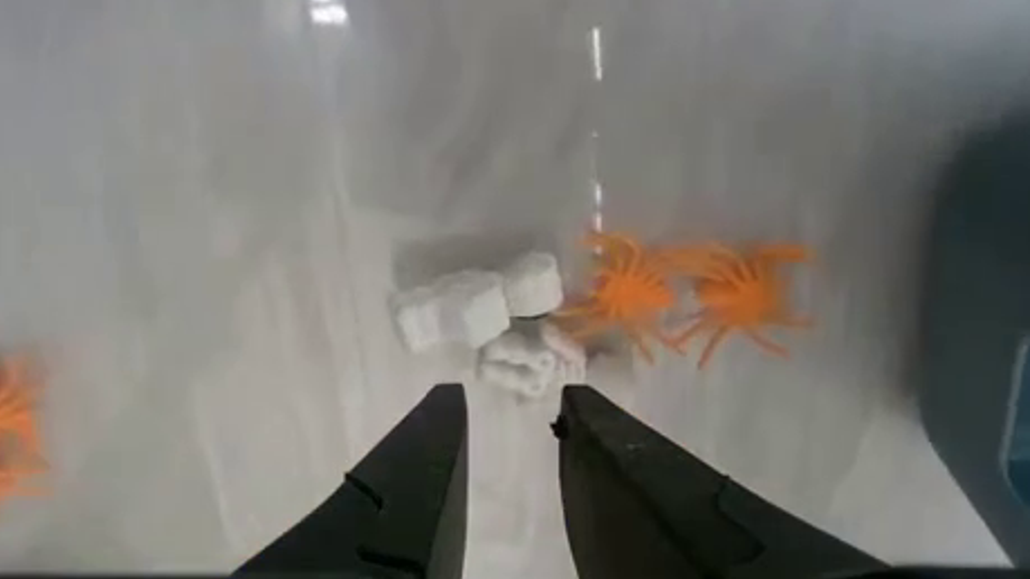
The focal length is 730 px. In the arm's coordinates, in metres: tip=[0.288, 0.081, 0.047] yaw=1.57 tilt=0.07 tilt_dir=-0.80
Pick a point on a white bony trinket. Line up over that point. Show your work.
White bony trinket: pixel (535, 281)
Spot straight below the gripper: (520, 317)
Offset right in the image ≈ 0.003 m
Offset up in the image ≈ 0.007 m
Image right, in the arm's axes = (cos(yaw), sin(yaw)) = (cos(1.57), sin(1.57)) = (0.001, 1.000)
Image up, in the arm's axes = (-sin(yaw), cos(yaw)) = (-1.000, 0.001)
Move = offset right · image right + offset up · image up = 0.003 · (0.001, 1.000) + 0.007 · (-1.000, 0.001) = (-0.007, 0.003) m
New position = tip + move = (0.288, 0.081) + (-0.007, 0.003) = (0.281, 0.084) m
Length of the move = √((-0.007)² + 0.003²) = 0.008 m
Lined up to begin with (within 0.02 m)? 0.008 < 0.02, so yes
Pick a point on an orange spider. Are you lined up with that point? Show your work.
Orange spider: pixel (739, 281)
Spot straight below the gripper: (520, 317)
Offset right in the image ≈ 0.048 m
Offset up in the image ≈ 0.002 m
Image right, in the arm's axes = (cos(yaw), sin(yaw)) = (cos(1.57), sin(1.57)) = (0.001, 1.000)
Image up, in the arm's axes = (-sin(yaw), cos(yaw)) = (-1.000, 0.001)
Move = offset right · image right + offset up · image up = 0.048 · (0.001, 1.000) + 0.002 · (-1.000, 0.001) = (-0.002, 0.048) m
New position = tip + move = (0.288, 0.081) + (-0.002, 0.048) = (0.286, 0.129) m
Length of the move = √((-0.002)² + 0.048²) = 0.048 m
Lined up (within 0.02 m)? 0.048 ≥ 0.02, so no
